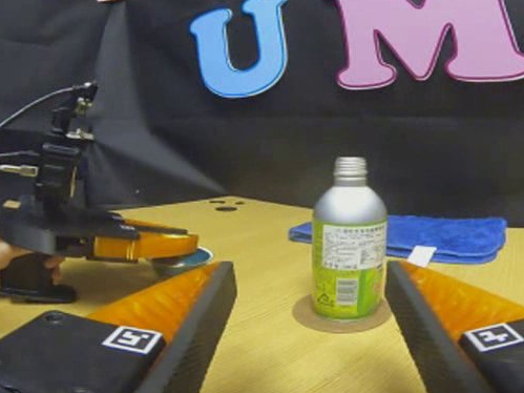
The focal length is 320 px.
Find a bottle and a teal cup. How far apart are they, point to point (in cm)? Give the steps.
Bottle: at (349, 251), depth ≈ 24.0 cm
Teal cup: at (186, 262), depth ≈ 31.7 cm
Offset across the image ≈ 17.3 cm
Depth offset = 31.7 − 24.0 = 7.7 cm
Distance = √(offset across the image² + depth offset²) = √(17.3² + 7.7²) = 18.9 cm
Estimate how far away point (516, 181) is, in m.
0.52
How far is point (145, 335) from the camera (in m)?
0.07
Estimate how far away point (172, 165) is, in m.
0.86
